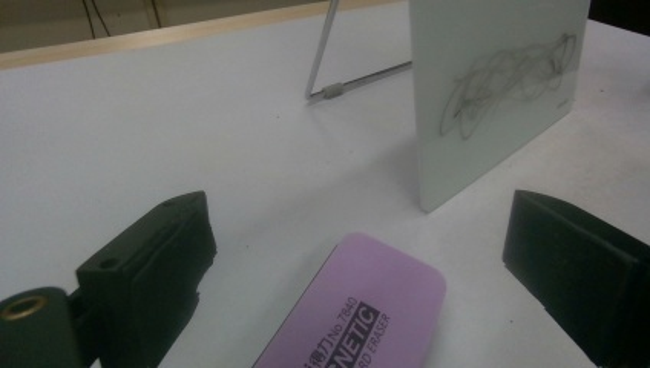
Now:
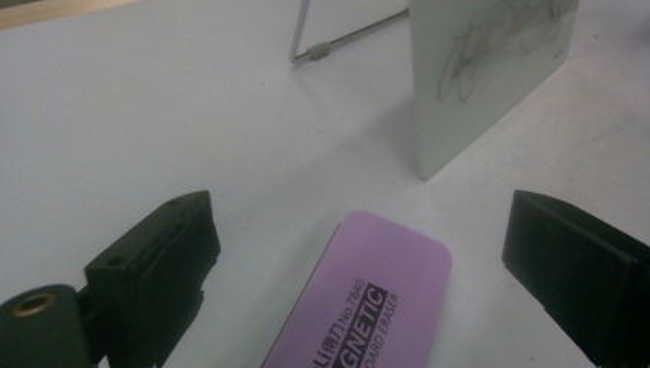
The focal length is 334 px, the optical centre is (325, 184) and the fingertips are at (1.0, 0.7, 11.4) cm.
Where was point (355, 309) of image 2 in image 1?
[345, 325]
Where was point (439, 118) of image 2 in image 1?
[440, 154]
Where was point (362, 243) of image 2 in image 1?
[357, 263]
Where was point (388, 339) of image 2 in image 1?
[376, 358]
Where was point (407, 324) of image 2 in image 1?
[396, 345]
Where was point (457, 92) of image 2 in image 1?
[459, 130]
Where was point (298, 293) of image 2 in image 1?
[291, 307]
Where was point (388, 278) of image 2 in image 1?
[381, 298]
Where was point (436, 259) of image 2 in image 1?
[430, 284]
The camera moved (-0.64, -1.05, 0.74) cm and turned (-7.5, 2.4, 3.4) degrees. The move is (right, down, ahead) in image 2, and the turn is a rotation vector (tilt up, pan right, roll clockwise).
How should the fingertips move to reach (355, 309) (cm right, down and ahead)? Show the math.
In image 1: (345, 325)
Lens distortion: small
With the camera's turn undone = (345, 325) rotated by (7.5, -2.4, -3.4) degrees = (337, 275)
Shift in y = 275 - 309 = -34 px
Pixels from centre = 275 - 184 = 91 px
Depth = (focal length × move down - pixels from centre × move ahead) / shift = (334 × (-1.05) - 91 × 0.74) / (-34) = (-350.7 - 67.34) / (-34) = -418.04 / (-34) = 12.3 cm
Right of the camera = (x - centre x) × depth / focal length = (355 - 325) × 12.3 / 334 = 1.1 cm
Down from the camera = (y - centre y) × depth / focal length = (309 - 184) × 12.3 / 334 = 4.6 cm
Offset = (right, down, depth) - fingertips = (1.1, 4.6, 12.3) - (1.0, 0.7, 11.4) = (0.1, 3.9, 0.9) cm
Would closing now pinch that exact spot? no
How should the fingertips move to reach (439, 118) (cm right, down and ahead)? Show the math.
In image 1: (440, 154)
Lens distortion: small
With the camera's turn undone = (440, 154) rotated by (7.5, -2.4, -3.4) degrees = (424, 103)
Shift in x = 424 - 439 = -15 px
Pixels from centre = 424 - 325 = 99 px
Depth = (focal length × move right - pixels from centre × move ahead) / shift = (334 × (-0.64) - 99 × 0.74) / (-15) = (-213.76 - 73.26) / (-15) = -287.02 / (-15) = 19.1 cm
Right of the camera = (x - centre x) × depth / focal length = (439 - 325) × 19.1 / 334 = 6.5 cm
Down from the camera = (y - centre y) × depth / focal length = (118 - 184) × 19.1 / 334 = -3.8 cm
Offset = (right, down, depth) - fingertips = (6.5, -3.8, 19.1) - (1.0, 0.7, 11.4) = (5.5, -4.5, 7.7) cm
Would closing now pinch that exact spot? no
